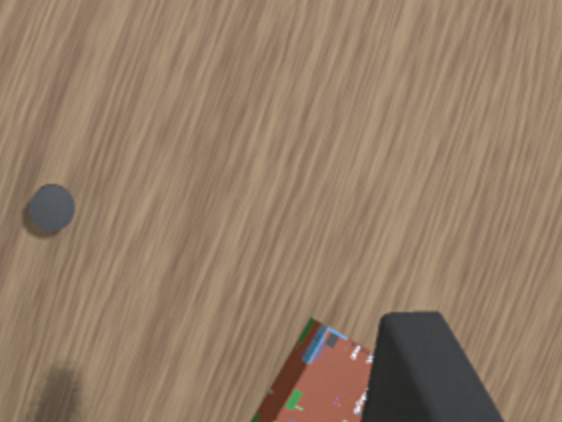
**Question:** how far away is the box at (315, 409) from the camera in this shot
Use metres.
**Answer:** approx. 0.337 m

**Question:** Using depth, how far is the cap at (53, 207) from the box at (315, 409)? Use metres.
**Answer:** approx. 0.155 m

**Question:** How far from the camera would you say the surface at (137, 115) is? Use metres.
**Answer:** approx. 0.326 m

**Question:** is the surface at (451, 125) nearer to camera compared to the cap at (53, 207)
Return a boolean.
**Answer:** false

**Question:** Of the two, the surface at (499, 47) and the surface at (85, 181), which one is farther back?
**Answer:** the surface at (499, 47)

**Question:** What's the as-the-crow-flies distance from the surface at (85, 181) to the surface at (3, 231)? Use metres.
**Answer:** approx. 0.044 m

**Question:** From this vantage point, how far off is the surface at (3, 231)? Use metres.
**Answer:** approx. 0.309 m

